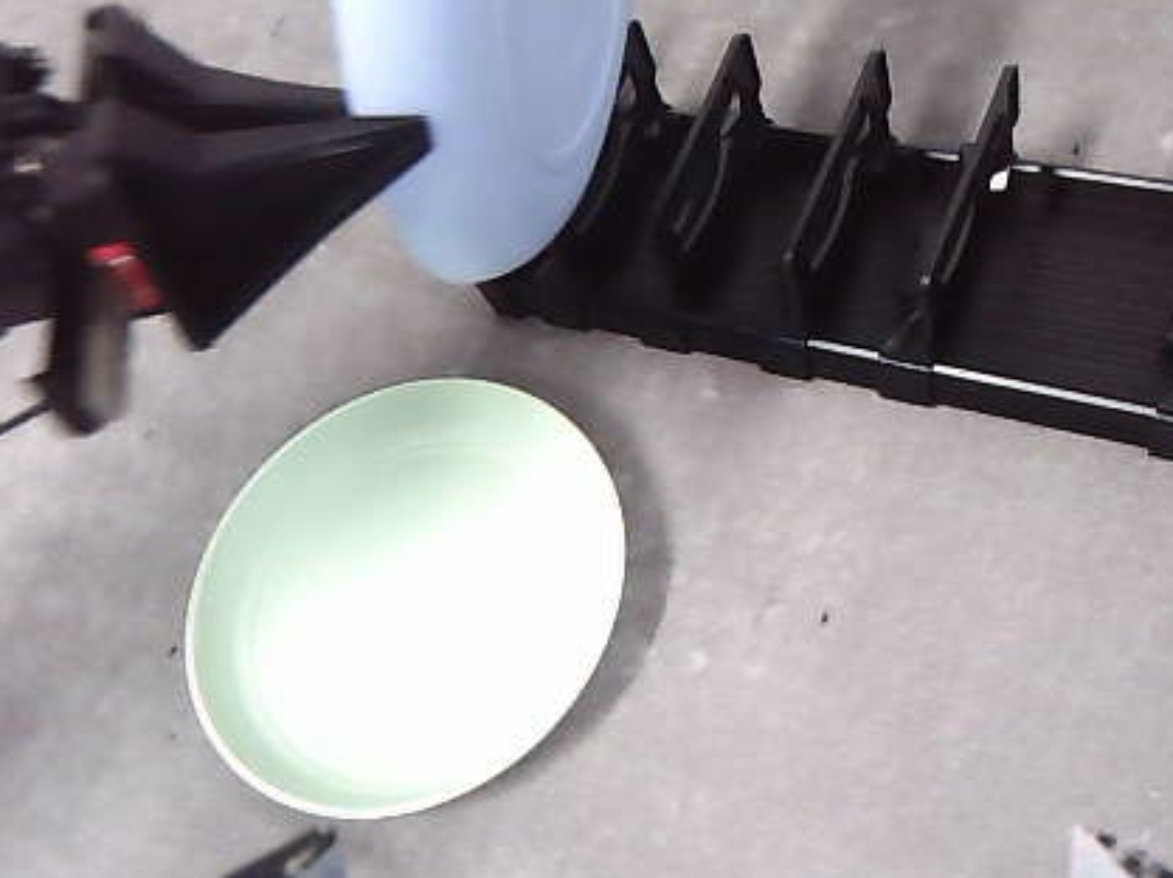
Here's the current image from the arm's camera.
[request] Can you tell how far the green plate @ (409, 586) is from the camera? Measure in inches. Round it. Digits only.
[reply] 22
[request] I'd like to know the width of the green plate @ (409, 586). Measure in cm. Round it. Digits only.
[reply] 20
